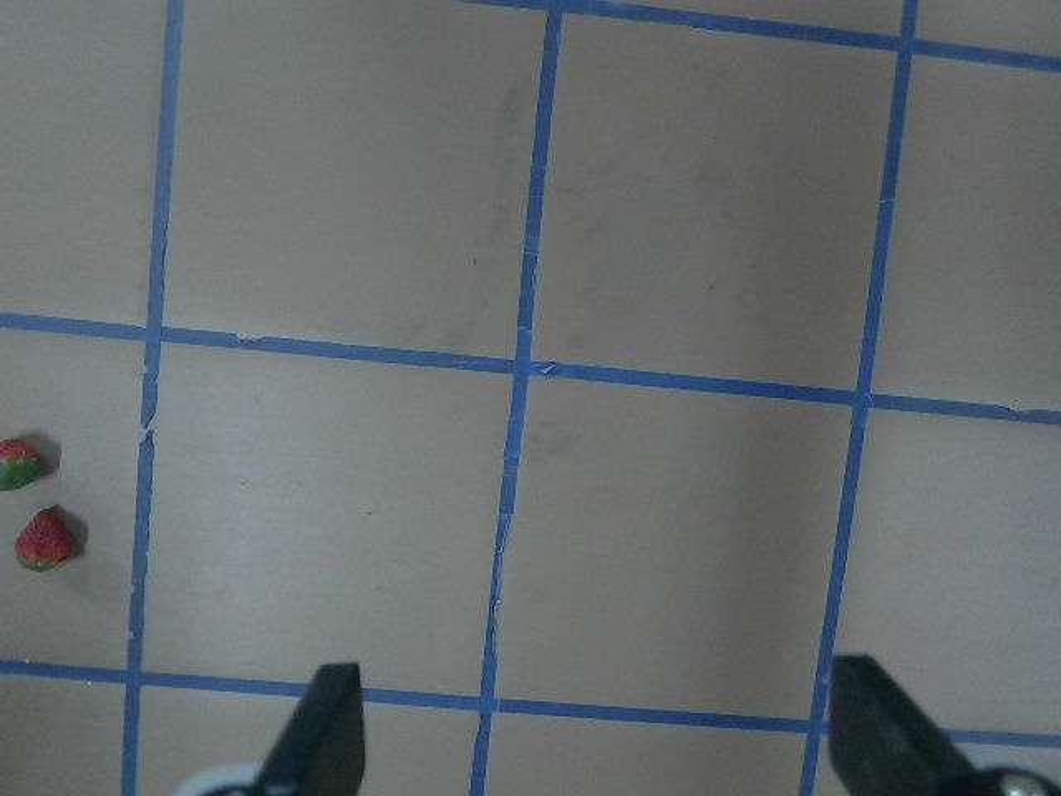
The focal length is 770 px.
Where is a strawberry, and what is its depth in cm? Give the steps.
Position in the image: (45, 543)
Edge pixels: (27, 527), (61, 561)
Apparent span = sqrt((61 - 27)^2 + (561 - 527)^2) = 48 px
Physical span ≈ 3.1 cm
Distance = focal length * physical span / apparent span = 770 * 3.1 / 48 = 49.7 cm
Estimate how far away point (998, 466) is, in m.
0.541
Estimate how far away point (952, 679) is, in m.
0.556
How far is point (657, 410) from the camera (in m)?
0.527
